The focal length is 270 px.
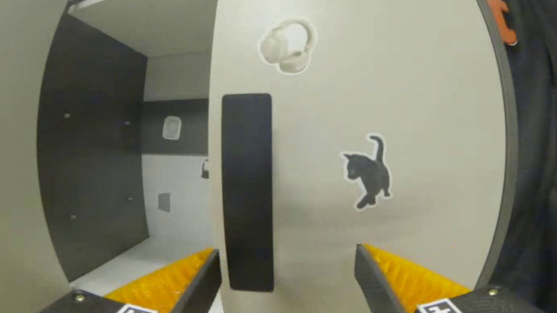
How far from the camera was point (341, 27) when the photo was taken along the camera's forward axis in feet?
0.55

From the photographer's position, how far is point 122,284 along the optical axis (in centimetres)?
27.8

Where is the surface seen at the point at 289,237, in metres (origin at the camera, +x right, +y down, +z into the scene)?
(0.008, 0.069, 0.183)

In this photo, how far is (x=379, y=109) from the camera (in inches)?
6.75

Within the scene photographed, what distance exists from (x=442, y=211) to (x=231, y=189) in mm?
163

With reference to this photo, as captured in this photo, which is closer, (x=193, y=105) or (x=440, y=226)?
(x=440, y=226)

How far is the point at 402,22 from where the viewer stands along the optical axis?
16.4cm

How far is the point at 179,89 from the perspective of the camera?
48.0 cm

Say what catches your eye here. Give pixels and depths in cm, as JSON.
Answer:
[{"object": "dark side panel", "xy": [88, 152], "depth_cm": 31.4}, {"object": "white shelf", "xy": [152, 6], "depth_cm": 26.9}, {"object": "black handle", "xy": [247, 194], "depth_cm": 14.5}]

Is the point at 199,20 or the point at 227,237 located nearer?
the point at 227,237

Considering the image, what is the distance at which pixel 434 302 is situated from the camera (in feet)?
0.23

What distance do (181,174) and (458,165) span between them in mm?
459

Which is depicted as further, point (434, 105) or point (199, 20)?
point (199, 20)

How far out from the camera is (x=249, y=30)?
0.567ft

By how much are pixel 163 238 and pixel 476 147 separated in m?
0.54

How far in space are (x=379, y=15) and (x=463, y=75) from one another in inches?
3.51

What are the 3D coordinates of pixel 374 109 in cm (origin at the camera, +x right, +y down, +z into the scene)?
(6.8, -3.8, 17.2)

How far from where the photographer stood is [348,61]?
170 millimetres
